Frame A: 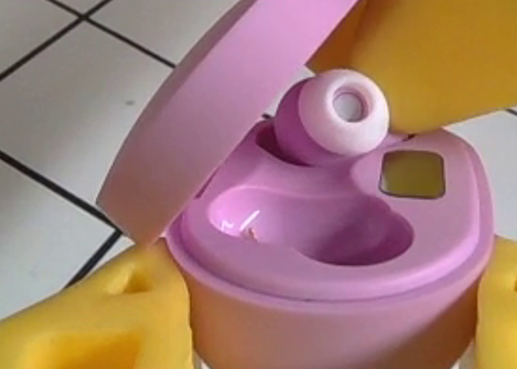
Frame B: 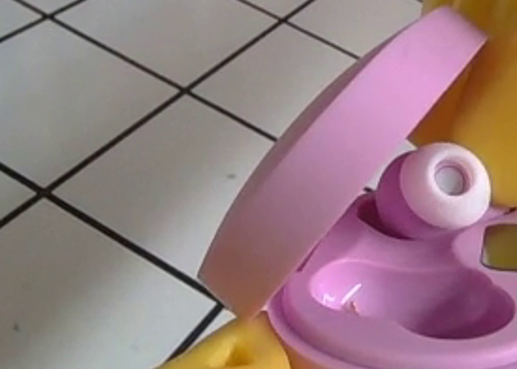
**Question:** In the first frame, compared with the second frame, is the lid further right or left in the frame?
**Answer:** left

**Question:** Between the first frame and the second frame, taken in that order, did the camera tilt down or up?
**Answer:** up

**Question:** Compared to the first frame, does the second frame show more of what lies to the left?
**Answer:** yes

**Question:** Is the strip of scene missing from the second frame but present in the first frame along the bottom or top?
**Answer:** bottom

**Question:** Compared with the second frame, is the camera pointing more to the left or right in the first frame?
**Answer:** right

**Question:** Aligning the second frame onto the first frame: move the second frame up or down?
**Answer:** up

